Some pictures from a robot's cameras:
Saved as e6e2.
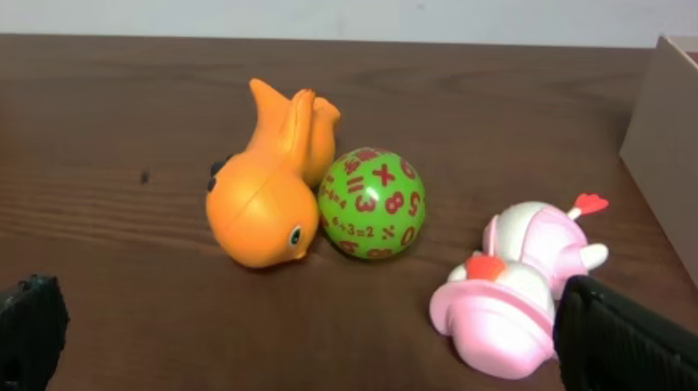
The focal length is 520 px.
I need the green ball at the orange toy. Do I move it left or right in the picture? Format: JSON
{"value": "left"}
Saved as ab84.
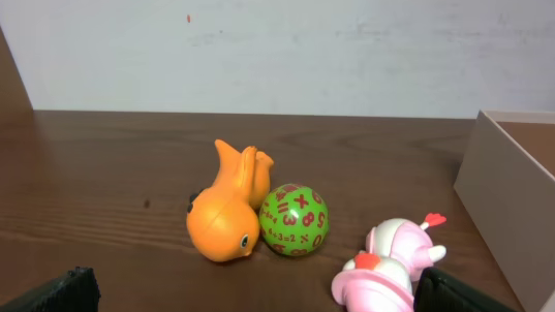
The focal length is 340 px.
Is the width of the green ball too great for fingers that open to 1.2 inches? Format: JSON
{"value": true}
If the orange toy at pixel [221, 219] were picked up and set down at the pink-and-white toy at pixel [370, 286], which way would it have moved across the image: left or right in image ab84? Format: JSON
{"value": "right"}
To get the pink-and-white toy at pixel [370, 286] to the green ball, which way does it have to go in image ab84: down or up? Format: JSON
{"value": "up"}
